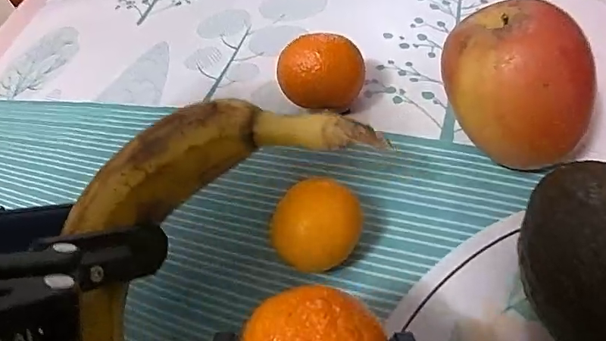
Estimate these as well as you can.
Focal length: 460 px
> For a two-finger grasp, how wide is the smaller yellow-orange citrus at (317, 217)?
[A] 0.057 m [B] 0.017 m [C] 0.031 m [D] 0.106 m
[C]
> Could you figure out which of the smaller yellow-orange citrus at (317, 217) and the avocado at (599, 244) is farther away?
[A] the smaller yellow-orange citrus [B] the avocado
[A]
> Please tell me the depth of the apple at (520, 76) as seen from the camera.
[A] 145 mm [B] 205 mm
[A]
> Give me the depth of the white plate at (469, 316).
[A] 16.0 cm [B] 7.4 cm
[A]
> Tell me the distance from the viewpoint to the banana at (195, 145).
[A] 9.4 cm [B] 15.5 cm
[B]
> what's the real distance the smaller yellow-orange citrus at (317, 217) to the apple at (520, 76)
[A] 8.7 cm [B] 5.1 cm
[A]
